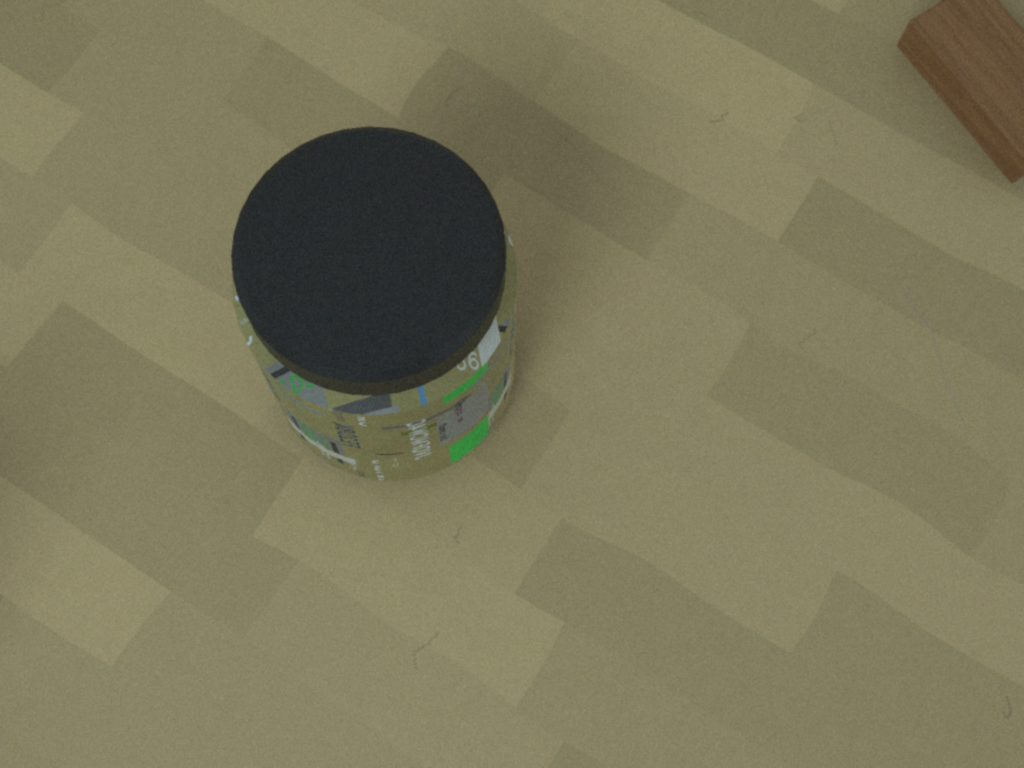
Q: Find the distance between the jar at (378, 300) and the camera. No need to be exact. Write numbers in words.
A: Thirty-five centimetres
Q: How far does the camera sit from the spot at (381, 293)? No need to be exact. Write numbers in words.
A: Thirty-five centimetres
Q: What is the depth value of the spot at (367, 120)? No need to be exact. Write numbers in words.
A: Forty-seven centimetres
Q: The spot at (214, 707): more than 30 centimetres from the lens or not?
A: Yes
